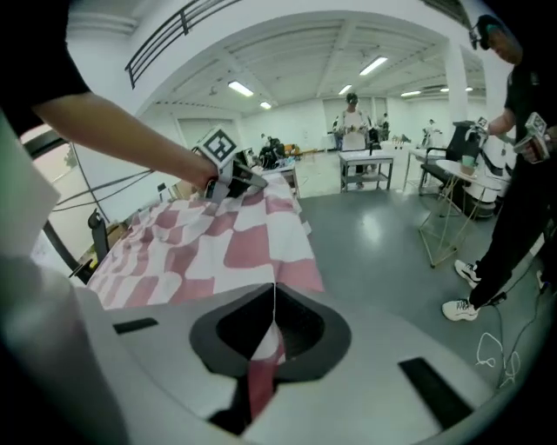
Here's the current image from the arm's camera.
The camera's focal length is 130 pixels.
**Is pixel (202, 213) less than 30 inches away from where the picture was taken? (Y/N)**
Y

**Is pixel (222, 262) less than 10 inches away from where the picture was taken? (Y/N)**
Y

**Is pixel (216, 290) less than 3 inches away from where the picture was taken? (Y/N)**
N

**Is pixel (204, 209) less than 8.9 inches away from where the picture was taken? (Y/N)**
N

**Is pixel (288, 160) less than 40 inches away from where the picture was taken? (Y/N)**
N

**Is pixel (367, 266) less than 80 inches away from where the picture was taken? (Y/N)**
Y

